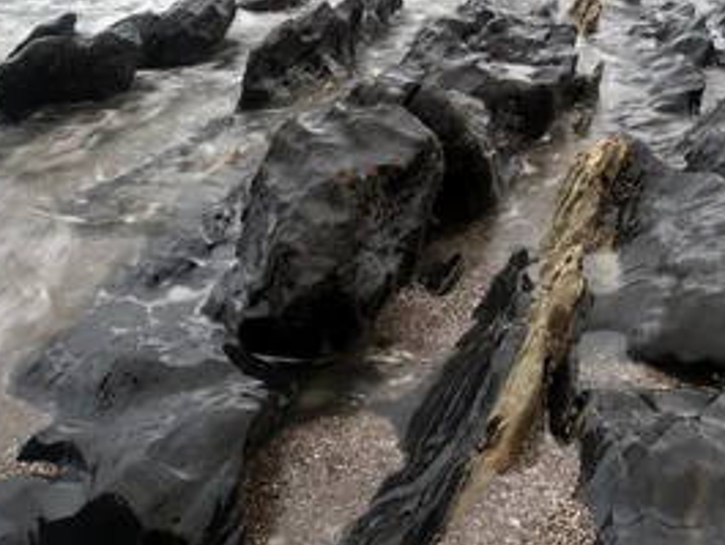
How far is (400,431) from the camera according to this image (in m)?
4.23

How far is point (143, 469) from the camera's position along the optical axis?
3.73m

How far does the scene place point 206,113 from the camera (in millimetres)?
9330

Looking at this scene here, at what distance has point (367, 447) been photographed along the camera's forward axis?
13.6 ft

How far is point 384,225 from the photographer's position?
5320 mm

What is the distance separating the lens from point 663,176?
5.92 metres

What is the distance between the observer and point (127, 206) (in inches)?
280

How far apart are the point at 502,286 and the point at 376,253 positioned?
808 mm

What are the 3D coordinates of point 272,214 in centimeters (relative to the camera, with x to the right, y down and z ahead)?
(-55, -37, 531)

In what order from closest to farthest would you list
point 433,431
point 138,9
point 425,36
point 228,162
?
point 433,431 < point 228,162 < point 425,36 < point 138,9

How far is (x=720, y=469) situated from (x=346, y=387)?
6.71 ft

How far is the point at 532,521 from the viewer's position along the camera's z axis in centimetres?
325

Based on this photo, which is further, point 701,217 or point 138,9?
point 138,9

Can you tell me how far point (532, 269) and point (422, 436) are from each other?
5.64ft

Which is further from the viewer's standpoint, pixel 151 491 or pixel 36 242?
pixel 36 242

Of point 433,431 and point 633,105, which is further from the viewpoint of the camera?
point 633,105

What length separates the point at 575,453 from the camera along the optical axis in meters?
3.57

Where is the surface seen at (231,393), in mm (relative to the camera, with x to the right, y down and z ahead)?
(-616, 561, 4230)

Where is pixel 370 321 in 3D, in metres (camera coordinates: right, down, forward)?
(0.06, 0.27, 5.02)

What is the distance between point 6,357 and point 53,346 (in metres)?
0.27

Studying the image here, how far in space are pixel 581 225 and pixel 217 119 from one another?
4863mm

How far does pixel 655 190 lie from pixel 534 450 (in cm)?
291

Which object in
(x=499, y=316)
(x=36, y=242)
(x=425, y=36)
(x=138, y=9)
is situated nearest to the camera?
(x=499, y=316)
